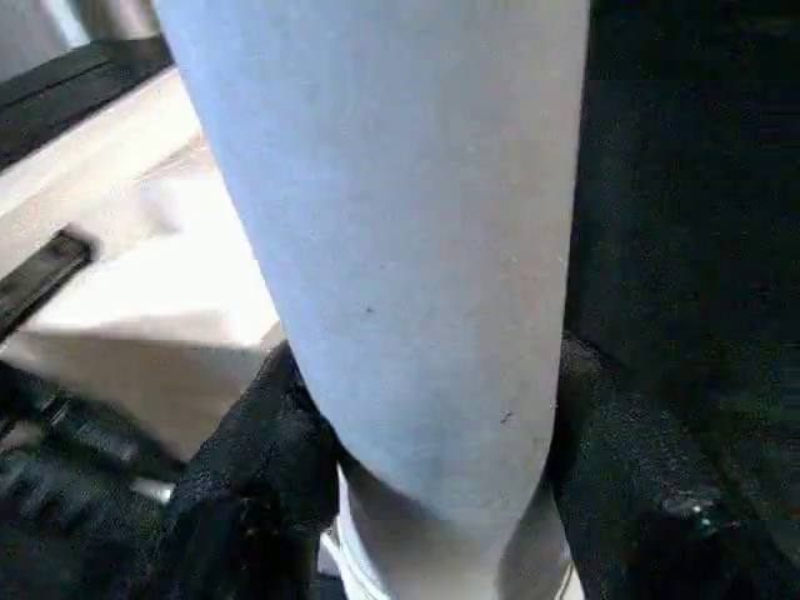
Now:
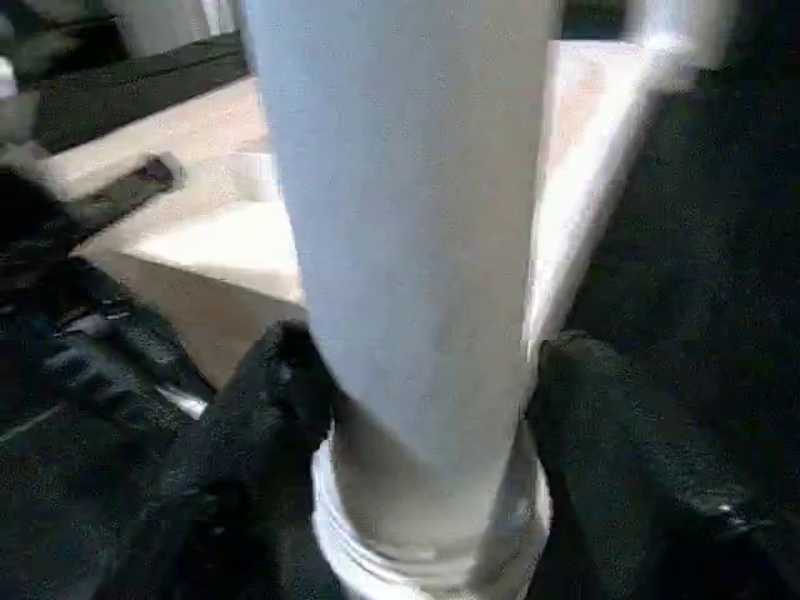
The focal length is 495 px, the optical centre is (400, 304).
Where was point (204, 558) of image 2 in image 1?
on the gripper
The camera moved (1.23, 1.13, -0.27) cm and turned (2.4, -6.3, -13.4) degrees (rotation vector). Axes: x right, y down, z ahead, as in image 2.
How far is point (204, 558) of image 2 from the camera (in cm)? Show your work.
Same point in image 1: it moves with the camera, so can't triangulate
Depth ≈ 6.2 cm
